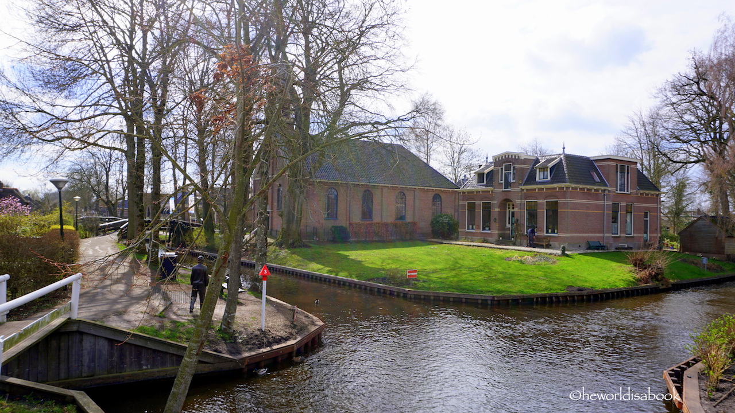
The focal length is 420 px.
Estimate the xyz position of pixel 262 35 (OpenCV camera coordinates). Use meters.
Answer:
(-3.16, -5.17, 12.63)

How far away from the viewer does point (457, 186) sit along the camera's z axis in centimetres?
4200

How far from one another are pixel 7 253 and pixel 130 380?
3.98 metres

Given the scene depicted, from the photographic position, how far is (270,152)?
7367 mm

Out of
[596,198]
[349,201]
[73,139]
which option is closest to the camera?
[73,139]

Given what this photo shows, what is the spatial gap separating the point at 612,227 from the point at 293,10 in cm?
2631

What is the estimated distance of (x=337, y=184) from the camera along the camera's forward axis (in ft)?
104

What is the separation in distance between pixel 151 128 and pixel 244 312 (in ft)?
20.3

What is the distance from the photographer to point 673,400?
7.72 m

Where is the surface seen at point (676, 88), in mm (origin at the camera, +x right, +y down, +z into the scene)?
(21427, -8192, 29094)

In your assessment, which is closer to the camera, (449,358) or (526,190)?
(449,358)

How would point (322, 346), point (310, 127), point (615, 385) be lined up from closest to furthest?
point (615, 385)
point (322, 346)
point (310, 127)

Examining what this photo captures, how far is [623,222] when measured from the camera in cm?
2819

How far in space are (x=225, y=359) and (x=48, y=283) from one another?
4.83m

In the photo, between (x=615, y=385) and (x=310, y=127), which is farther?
(x=310, y=127)

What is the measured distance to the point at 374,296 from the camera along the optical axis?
54.2ft

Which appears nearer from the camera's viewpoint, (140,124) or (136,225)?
(140,124)

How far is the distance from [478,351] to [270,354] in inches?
200

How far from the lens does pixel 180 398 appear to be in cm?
480

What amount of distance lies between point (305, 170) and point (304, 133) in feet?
21.4

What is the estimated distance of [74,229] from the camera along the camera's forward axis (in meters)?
24.1

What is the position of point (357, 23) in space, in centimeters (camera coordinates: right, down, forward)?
(-39, -716, 1636)

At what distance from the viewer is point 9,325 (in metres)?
6.98
